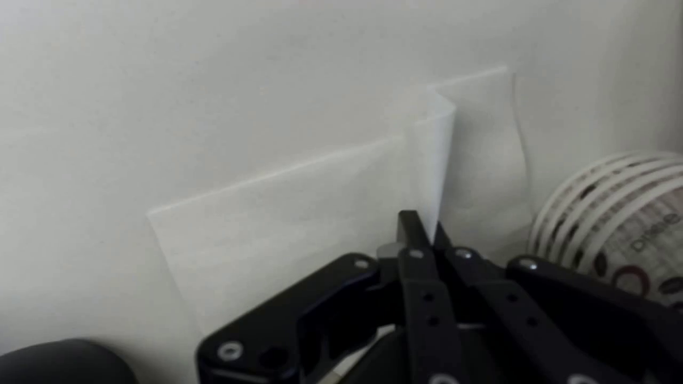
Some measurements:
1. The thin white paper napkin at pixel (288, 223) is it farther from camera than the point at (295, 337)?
Yes
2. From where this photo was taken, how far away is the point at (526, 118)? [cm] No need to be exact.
That's 17 centimetres.
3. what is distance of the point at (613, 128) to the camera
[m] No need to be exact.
Looks like 0.17 metres.
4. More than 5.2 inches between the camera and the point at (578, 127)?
Yes
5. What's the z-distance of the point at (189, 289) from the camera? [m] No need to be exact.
Approximately 0.19 metres.
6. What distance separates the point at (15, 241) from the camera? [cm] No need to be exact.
18 centimetres.
